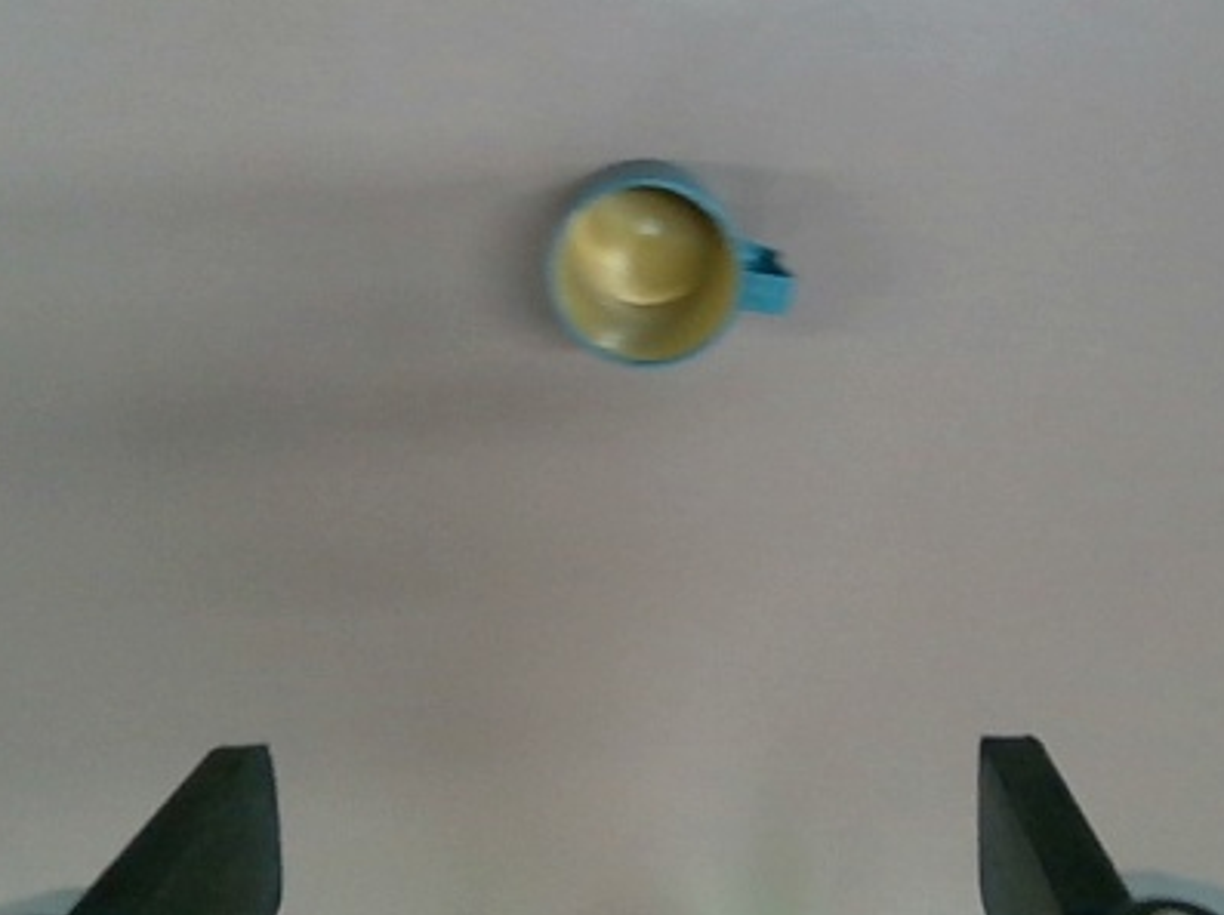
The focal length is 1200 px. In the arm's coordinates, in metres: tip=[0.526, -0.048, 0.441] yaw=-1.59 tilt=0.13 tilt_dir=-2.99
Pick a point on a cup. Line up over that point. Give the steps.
Cup: at (655, 269)
Where the gripper would land: (656, 232)
Error right in the image ≈ -0.002 m
Error up in the image ≈ -0.018 m
Image right, in the arm's axes = (cos(yaw), sin(yaw)) = (cos(-1.59), sin(-1.59)) = (-0.019, -1.000)
Image up, in the arm's axes = (-sin(yaw), cos(yaw)) = (1.000, -0.019)
Move = error right × image right + error up × image up = -0.002 × (-0.019, -1.000) + (-0.018) × (1.000, -0.019) = (-0.018, 0.002) m
Target = tip + move = (0.526, -0.048) + (-0.018, 0.002) = (0.508, -0.046) m
Distance to move = √((-0.018)² + 0.002²) = 0.018 m
Lined up already (within 0.02 m)? 0.018 < 0.02, so yes
